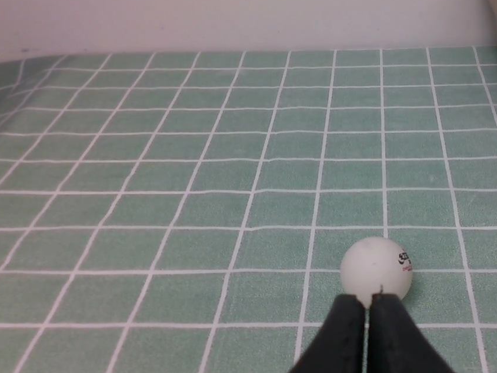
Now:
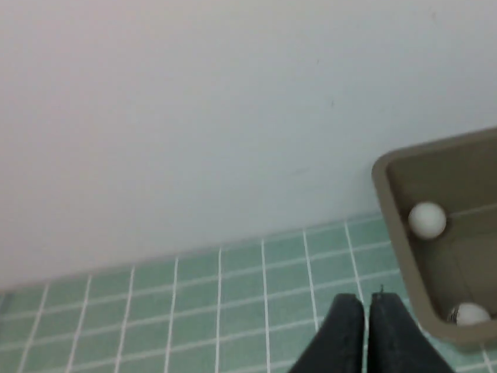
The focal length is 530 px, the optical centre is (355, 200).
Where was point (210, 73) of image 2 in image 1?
out of view
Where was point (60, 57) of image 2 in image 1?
out of view
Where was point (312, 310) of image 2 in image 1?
[380, 96]
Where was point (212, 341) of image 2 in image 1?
[270, 104]
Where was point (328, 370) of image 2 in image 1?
on the gripper
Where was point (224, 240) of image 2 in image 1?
[299, 34]
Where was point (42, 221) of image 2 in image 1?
out of view
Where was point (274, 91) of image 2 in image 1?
out of view
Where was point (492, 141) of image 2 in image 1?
out of view
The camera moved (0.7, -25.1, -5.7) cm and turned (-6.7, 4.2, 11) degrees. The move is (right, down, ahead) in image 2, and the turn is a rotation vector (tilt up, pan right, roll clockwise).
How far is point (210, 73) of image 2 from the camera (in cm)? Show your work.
In image 1: out of view, so can't triangulate
Depth ≈ 41.4 cm
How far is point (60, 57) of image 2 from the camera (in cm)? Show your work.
In image 1: out of view, so can't triangulate
Depth ≈ 38.5 cm
